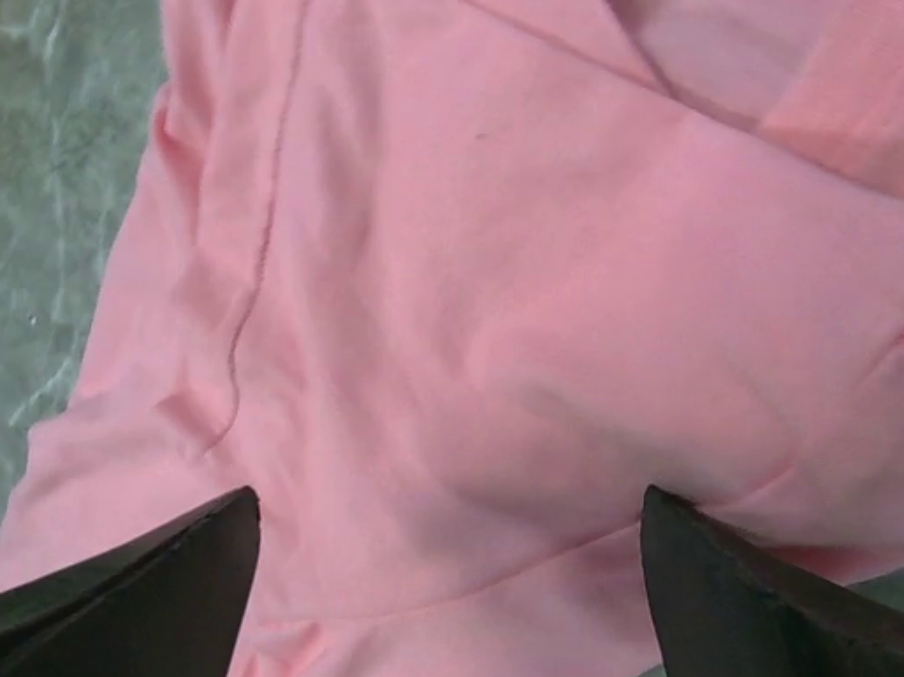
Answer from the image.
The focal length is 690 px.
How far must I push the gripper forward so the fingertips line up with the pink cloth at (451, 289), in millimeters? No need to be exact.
48 mm
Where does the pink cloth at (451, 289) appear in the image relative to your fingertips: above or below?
above
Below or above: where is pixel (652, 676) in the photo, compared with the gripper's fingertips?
below
